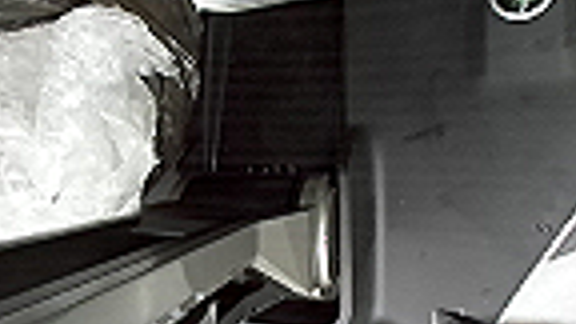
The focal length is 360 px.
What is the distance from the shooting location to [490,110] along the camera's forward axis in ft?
1.223

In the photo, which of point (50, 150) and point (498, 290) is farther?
point (498, 290)

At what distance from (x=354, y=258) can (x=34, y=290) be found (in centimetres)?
32.9

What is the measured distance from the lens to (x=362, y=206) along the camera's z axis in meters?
0.404

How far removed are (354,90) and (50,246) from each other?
0.319m

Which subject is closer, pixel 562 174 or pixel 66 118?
pixel 66 118

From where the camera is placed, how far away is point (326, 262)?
380 mm

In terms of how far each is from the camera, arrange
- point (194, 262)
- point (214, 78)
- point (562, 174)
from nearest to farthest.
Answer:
1. point (194, 262)
2. point (562, 174)
3. point (214, 78)

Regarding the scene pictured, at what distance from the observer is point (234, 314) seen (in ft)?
0.864

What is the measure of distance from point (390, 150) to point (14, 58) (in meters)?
0.341

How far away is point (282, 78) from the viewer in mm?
441

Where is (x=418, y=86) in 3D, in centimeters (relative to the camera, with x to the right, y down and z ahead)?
(13.9, -8.2, 39.0)

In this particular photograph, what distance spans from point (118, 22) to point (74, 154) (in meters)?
0.098

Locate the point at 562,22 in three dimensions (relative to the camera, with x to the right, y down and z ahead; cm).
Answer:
(25.8, -13.3, 34.7)

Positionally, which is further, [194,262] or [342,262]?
[342,262]

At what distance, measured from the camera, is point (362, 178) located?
15.89 inches

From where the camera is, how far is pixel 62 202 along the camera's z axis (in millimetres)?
245

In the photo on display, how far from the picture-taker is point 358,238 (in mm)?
405

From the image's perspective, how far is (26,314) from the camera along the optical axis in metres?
0.108

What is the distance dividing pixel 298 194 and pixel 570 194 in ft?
0.849

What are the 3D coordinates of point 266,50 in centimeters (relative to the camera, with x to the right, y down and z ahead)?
(-2.8, -14.1, 45.0)

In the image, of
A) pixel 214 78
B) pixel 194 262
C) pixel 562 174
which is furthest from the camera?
pixel 214 78

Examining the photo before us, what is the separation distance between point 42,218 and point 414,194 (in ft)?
1.111
